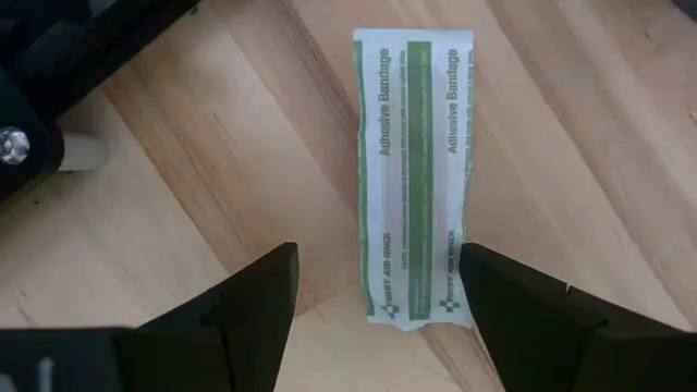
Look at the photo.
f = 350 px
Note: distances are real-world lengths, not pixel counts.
how far apart pixel x=660, y=94 and pixel x=619, y=313
7.4cm

whether pixel x=619, y=313 is farther from the viewer than pixel x=353, y=76
no

i need the depth for pixel x=482, y=32
10.3cm

Does the camera see pixel x=176, y=281 from a shorter distance than pixel x=660, y=94?
no

Estimate how far from the lens pixel x=308, y=103 is.
11.0cm

camera to pixel x=509, y=295 distance pls
8.0cm

